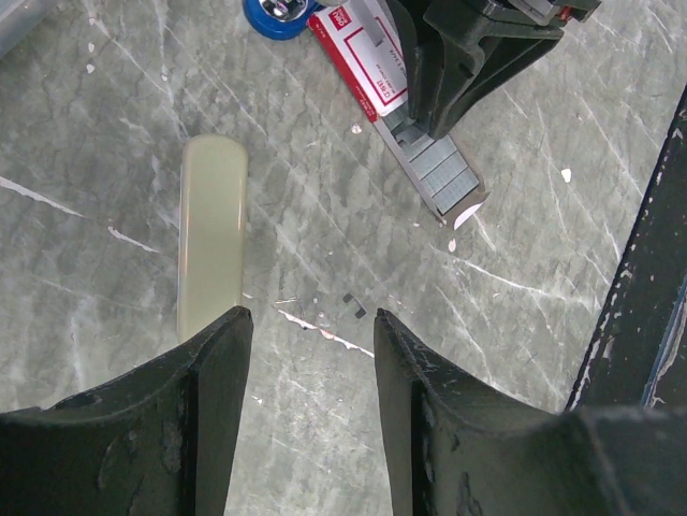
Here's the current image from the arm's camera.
Operator: what is distance of the surface at <587, 385> to the camera
I need it in meters. A rough figure will do. Just the number.
Robot: 0.34
Operator: Estimate the distance from the camera to the surface at <329, 28>. I need it in meters. A rough figure will do. Just the number.
Robot: 0.25
Operator: Compute the depth of the surface at <354, 423> in camera coordinates. I need it in meters. A rough figure will do. Just the number.
Robot: 0.28
Operator: When you look at this picture and think about how far things are from the camera, which would you say is nearer, the surface at <644, 137> or the surface at <339, 59>?
Robot: surface at <339, 59>
Operator: Does the surface at <325, 122> lie beyond 0.1 m of the camera?
Robot: Yep.
Operator: Between the surface at <325, 122> and the surface at <339, 59>, how far is it (meters)? A rough figure will do. Just the number.
Robot: 0.03
Operator: How distant is the surface at <329, 28> from the surface at <587, 385> (meters)? A rough figure will do. Just the number.
Robot: 0.30
